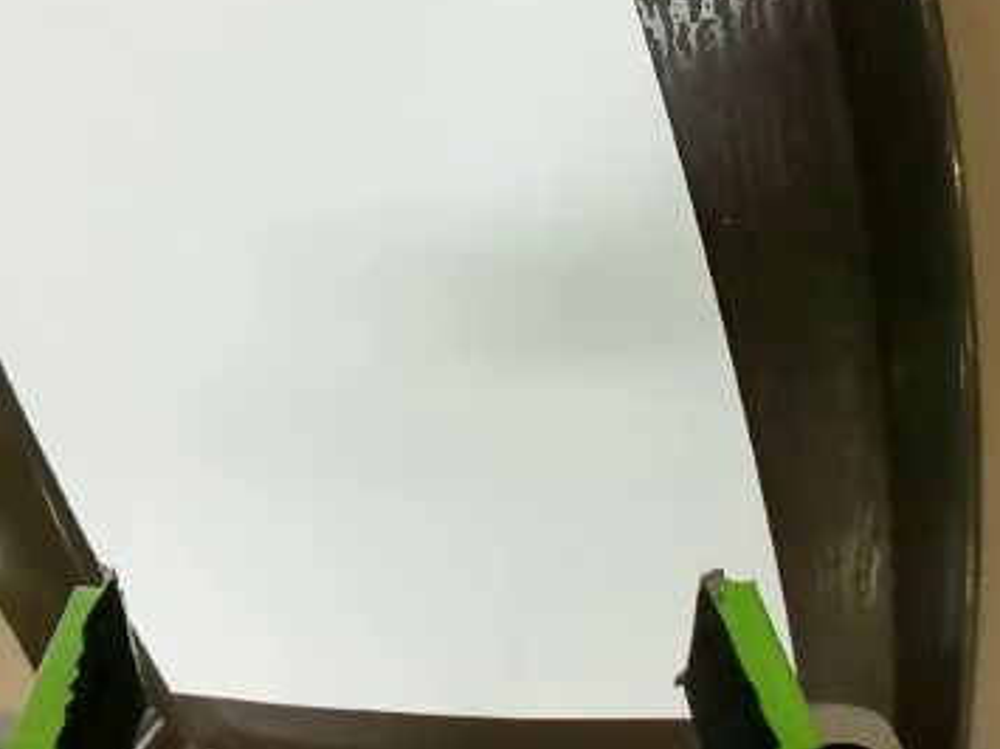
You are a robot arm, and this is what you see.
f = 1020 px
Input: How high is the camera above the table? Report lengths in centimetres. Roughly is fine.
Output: 19 cm
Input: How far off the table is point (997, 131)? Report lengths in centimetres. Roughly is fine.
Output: 0 cm
